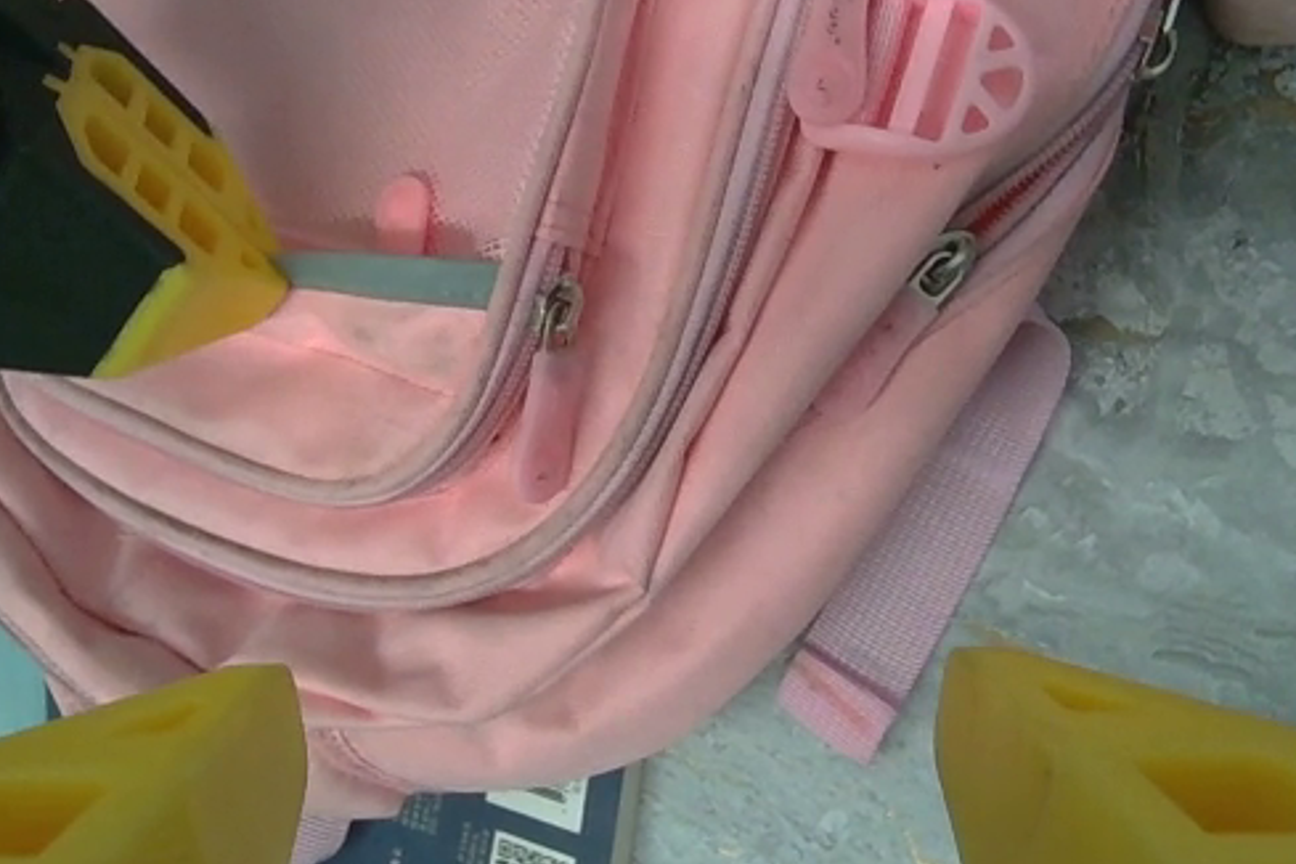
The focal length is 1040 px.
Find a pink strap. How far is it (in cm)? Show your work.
Position in the image: (923, 555)
Opposite edges: (816, 732), (1054, 327)
Apparent size = √((1054 − 816)² + (732 − 327)²) = 470 px
Actual size ≈ 10.9 cm
Depth = focal length × actual size ÷ apparent size = 1040 × 10.9 ÷ 470 = 24.1 cm
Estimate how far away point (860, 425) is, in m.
0.195
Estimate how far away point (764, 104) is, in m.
0.172
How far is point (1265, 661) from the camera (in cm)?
20.2
